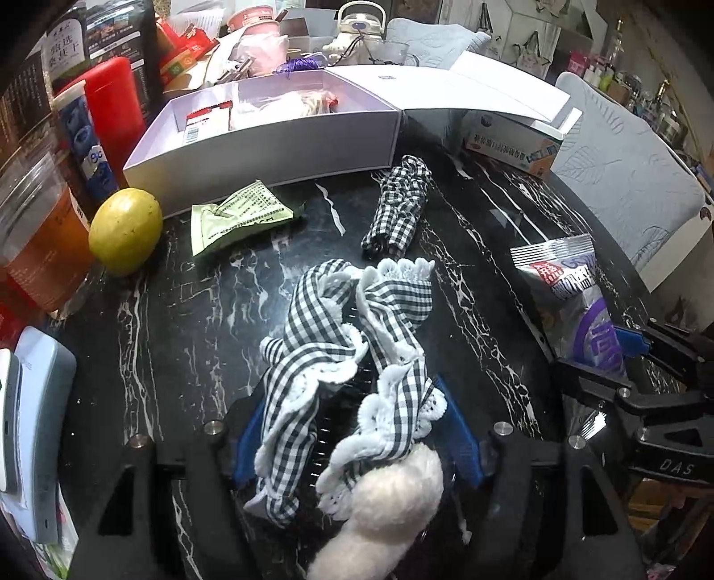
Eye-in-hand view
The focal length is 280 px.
distance from camera to the point at (520,123) (cm)	23
distance from camera to the point at (242,263) (cm)	16
distance from camera to the point at (525,319) (cm)	15
distance from camera to the point at (317,224) (cm)	18
distance from camera to the point at (135,282) (cm)	14
distance from camera to the point at (563,387) (cm)	11
